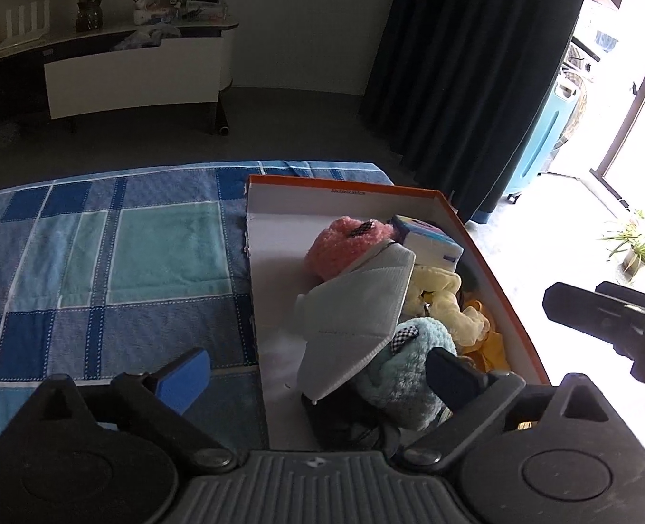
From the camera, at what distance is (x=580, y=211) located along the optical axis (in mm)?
1619

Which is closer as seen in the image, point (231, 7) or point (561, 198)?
point (231, 7)

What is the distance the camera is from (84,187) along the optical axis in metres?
0.365

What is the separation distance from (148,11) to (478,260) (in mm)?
1276

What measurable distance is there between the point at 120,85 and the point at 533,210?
1.748 metres

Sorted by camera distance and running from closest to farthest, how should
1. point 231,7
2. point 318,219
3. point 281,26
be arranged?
point 318,219
point 231,7
point 281,26

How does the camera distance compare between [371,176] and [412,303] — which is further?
[371,176]

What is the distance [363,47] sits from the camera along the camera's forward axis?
1.488 metres

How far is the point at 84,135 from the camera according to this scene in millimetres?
1127

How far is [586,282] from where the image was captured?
1174mm

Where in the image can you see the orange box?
(469, 244)

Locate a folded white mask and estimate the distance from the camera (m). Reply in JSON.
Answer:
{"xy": [358, 322], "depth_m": 0.206}

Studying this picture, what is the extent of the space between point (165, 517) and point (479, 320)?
28.3 cm

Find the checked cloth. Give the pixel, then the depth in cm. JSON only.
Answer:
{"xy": [97, 279], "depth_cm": 27.9}

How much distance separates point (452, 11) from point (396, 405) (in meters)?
1.305

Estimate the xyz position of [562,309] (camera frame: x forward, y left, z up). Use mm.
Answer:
(133, -109, -21)

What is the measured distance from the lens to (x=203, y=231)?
1.147 ft

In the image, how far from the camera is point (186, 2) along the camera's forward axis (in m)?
1.035

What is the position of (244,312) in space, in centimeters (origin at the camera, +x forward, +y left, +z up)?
(29.3, 6.6, -4.3)

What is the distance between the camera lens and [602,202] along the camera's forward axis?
1.823 meters
